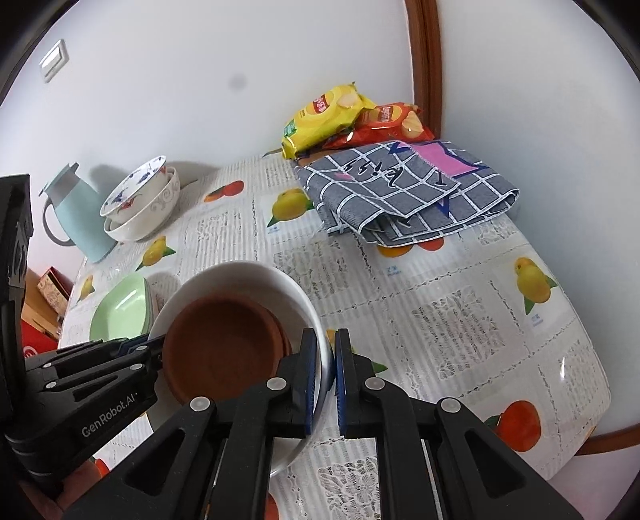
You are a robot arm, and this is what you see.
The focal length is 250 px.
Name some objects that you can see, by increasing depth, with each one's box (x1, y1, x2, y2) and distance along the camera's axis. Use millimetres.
1. brown clay bowl: [162, 293, 286, 404], 125 mm
2. green plate: [90, 273, 150, 341], 274 mm
3. gray checkered cloth: [296, 141, 519, 247], 286 mm
4. yellow chip bag: [282, 84, 376, 159], 346 mm
5. red chip bag: [322, 103, 434, 149], 349 mm

